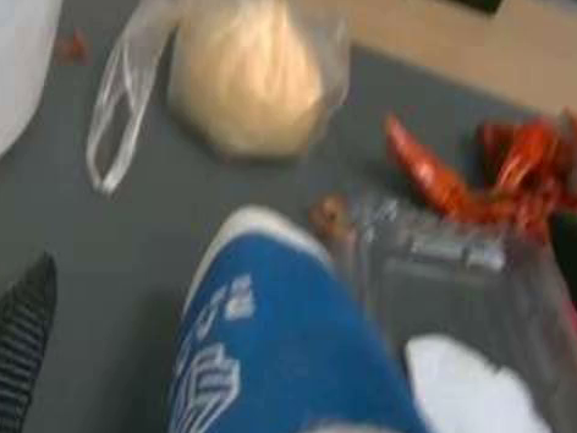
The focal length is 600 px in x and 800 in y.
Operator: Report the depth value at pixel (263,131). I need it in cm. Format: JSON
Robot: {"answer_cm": 29.8}
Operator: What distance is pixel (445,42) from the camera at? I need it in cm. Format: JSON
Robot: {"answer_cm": 52.4}
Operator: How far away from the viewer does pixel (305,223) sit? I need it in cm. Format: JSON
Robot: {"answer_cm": 29.5}
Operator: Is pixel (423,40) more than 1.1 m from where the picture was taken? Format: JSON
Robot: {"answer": false}
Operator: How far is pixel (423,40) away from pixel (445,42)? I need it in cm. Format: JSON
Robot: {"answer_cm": 2.6}
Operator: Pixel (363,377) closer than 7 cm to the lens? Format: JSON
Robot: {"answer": false}
